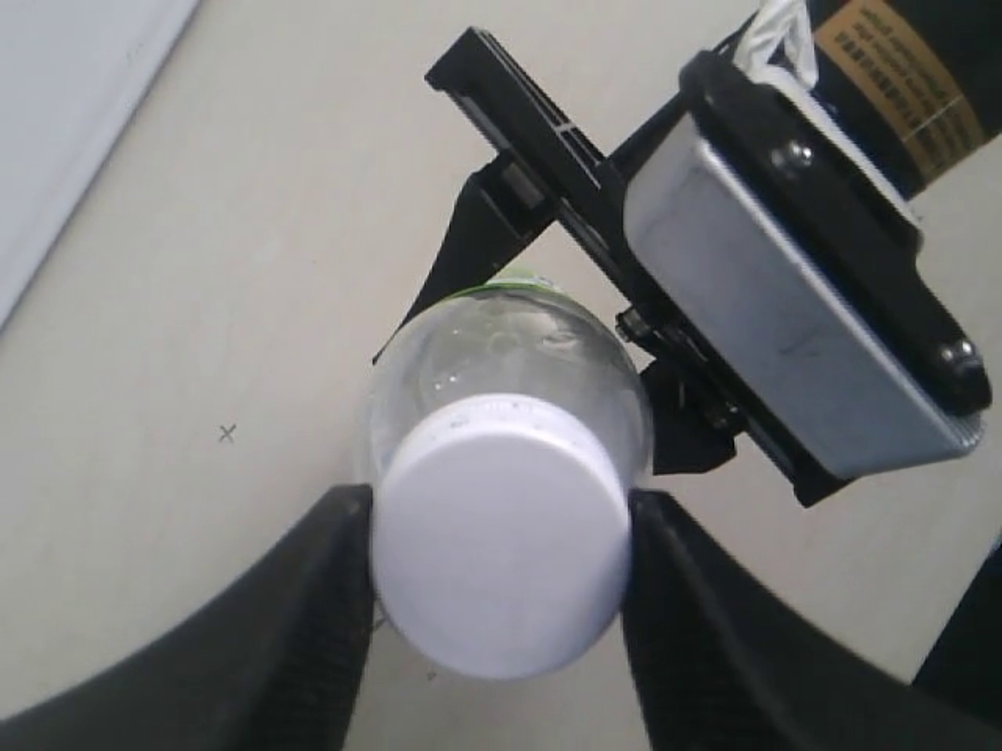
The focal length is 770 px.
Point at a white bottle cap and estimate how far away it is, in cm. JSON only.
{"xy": [503, 517], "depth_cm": 10.3}
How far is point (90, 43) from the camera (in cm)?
32.2
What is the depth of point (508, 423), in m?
0.103
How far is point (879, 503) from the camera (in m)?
0.338
